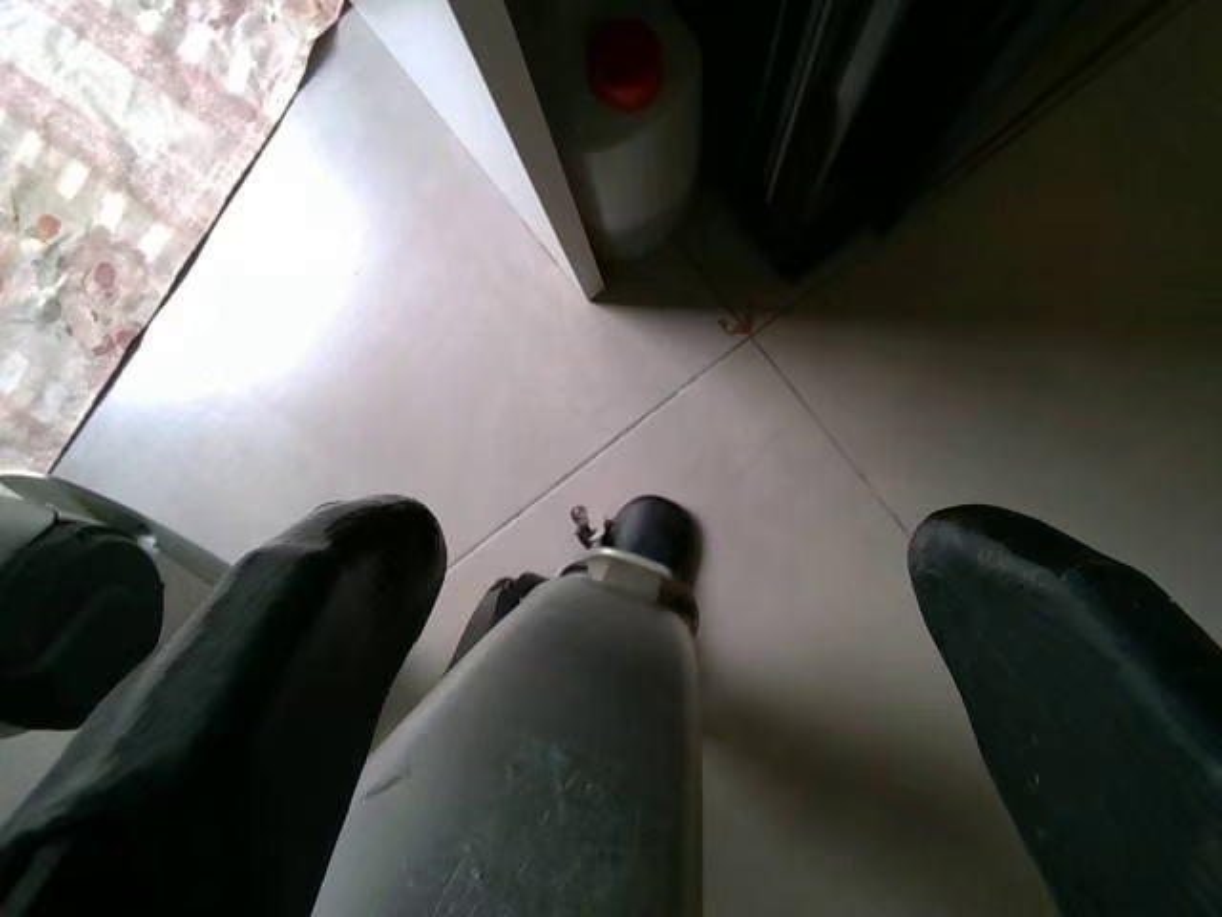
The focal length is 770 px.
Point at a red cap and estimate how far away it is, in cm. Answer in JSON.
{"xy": [621, 94], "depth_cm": 41.6}
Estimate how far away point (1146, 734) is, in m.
0.06
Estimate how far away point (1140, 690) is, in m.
0.06
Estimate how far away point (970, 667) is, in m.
0.09
